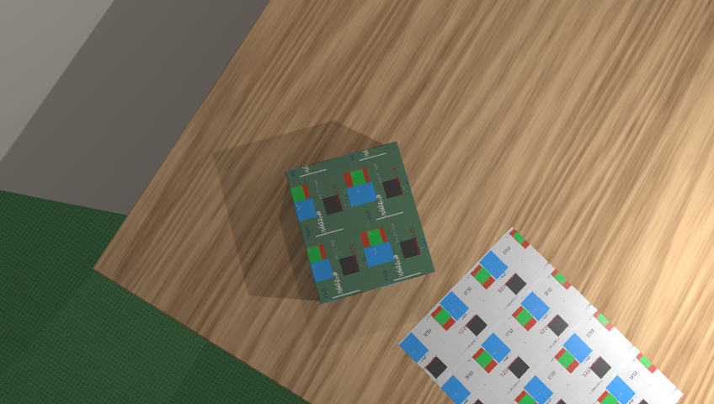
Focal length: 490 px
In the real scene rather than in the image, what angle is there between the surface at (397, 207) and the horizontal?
0 degrees

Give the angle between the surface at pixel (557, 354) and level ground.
0 degrees

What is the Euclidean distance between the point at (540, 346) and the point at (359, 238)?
10.6in

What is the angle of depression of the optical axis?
83 degrees

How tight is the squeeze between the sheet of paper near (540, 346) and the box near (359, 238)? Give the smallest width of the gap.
1.4in

